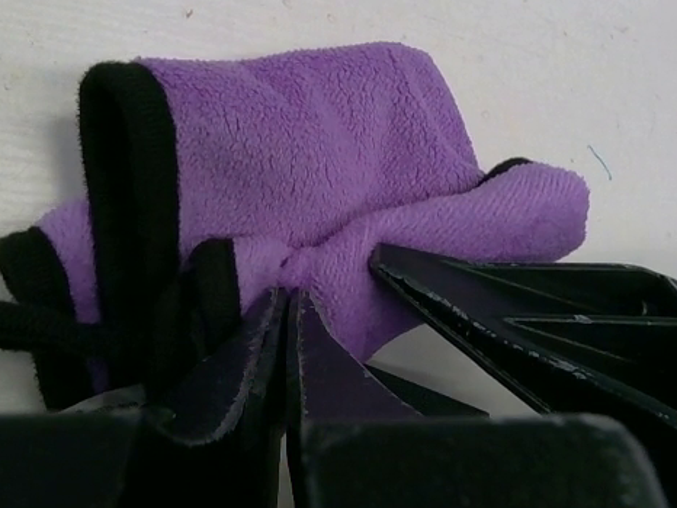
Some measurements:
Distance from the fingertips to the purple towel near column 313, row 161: 1.5 inches.
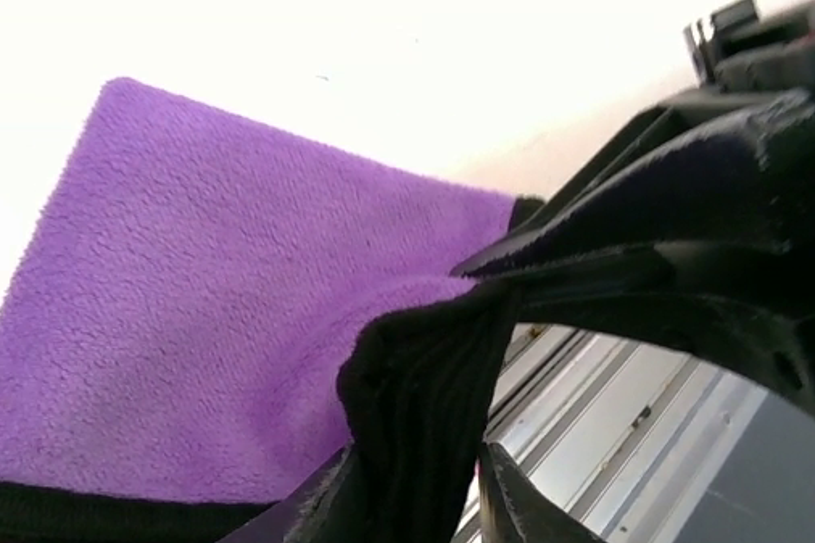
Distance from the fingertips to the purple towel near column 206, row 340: 2.9 inches.
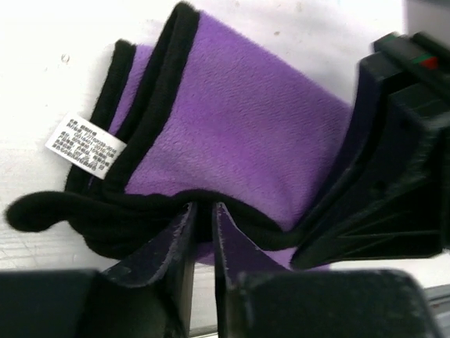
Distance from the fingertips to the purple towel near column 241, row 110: 2.3 inches.
